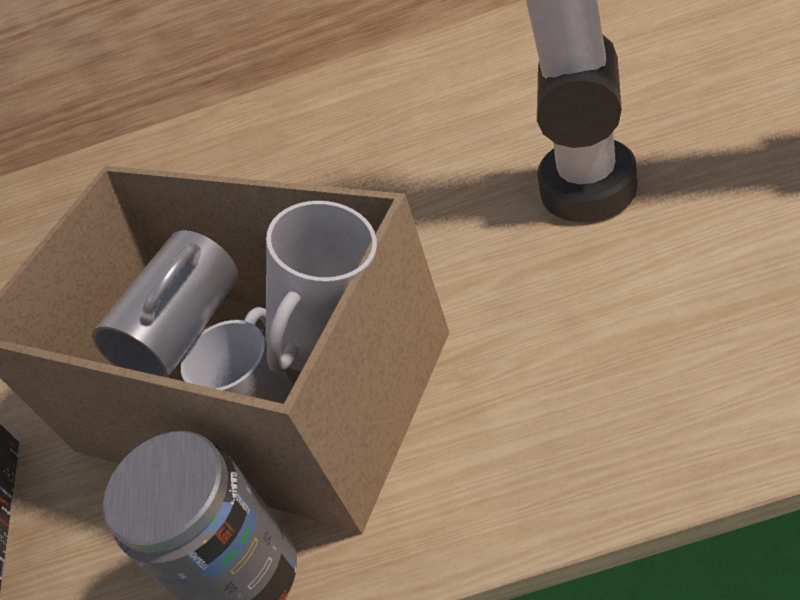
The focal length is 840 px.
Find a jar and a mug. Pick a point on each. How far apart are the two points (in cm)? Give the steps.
Jar: pixel (197, 522), depth ≈ 51.8 cm
Mug: pixel (315, 253), depth ≈ 66.2 cm
Offset in the image plane ≈ 18.4 cm
Depth offset = 66.2 - 51.8 = 14.4 cm
Straight-line distance = √(offset in the image plane² + depth offset²) = √(18.4² + 14.4²) = 23.4 cm
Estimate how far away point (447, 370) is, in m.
0.73
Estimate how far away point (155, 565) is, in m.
0.53
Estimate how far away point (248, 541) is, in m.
0.56
